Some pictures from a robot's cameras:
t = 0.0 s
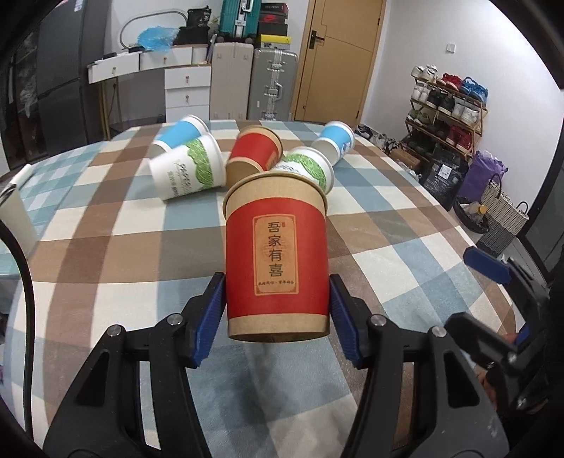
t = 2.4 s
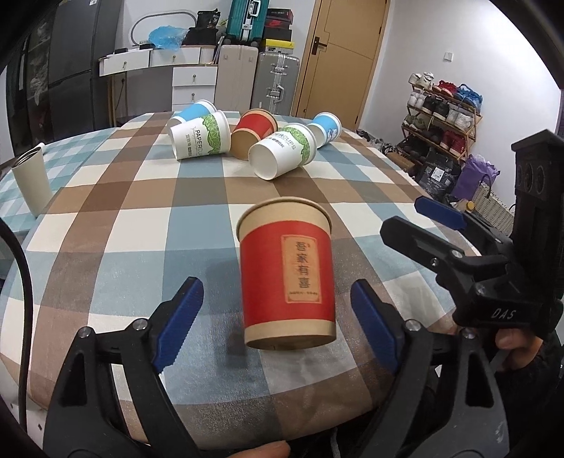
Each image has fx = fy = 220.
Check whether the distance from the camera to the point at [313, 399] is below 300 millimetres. yes
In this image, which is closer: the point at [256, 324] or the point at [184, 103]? point at [256, 324]
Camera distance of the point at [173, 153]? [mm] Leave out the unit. 372
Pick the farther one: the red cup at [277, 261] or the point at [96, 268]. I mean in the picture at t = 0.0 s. point at [96, 268]
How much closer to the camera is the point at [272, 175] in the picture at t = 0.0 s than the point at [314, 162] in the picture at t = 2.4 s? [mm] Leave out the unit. 328
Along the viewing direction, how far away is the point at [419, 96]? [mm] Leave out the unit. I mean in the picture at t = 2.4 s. 1690
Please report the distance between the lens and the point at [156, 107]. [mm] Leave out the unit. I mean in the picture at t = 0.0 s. 1651
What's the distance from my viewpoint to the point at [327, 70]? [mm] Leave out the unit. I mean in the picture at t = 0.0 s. 2089
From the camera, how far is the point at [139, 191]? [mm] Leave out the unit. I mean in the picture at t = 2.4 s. 268
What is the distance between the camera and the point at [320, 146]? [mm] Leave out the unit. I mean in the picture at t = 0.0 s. 417
